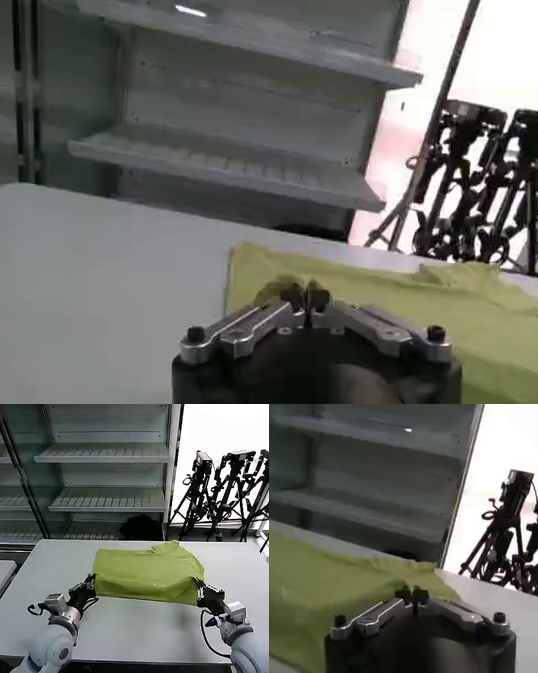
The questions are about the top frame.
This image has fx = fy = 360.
Could you estimate how far the green fabric located at (479, 328) is from the camera (mm)?
424
Could you estimate how far the point at (60, 149) is from the camera (mm)?
995
Could you estimate how far the point at (263, 225) is from the camera (mm)?
1418
